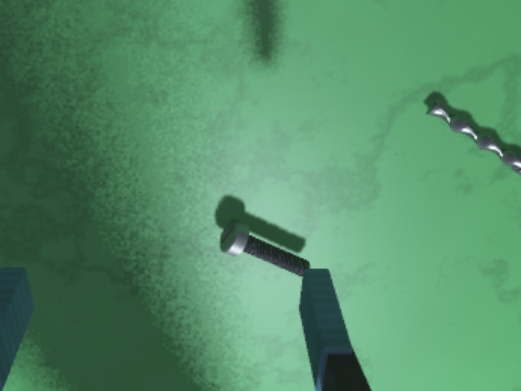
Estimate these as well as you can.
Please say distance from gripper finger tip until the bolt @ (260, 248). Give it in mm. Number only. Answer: 52
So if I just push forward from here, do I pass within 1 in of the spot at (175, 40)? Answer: no
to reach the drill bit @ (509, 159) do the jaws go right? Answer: yes
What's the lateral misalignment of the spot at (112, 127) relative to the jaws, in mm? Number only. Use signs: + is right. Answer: -18
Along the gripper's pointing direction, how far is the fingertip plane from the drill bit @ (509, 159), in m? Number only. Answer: 0.044
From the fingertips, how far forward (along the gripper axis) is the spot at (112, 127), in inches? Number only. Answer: 1.7
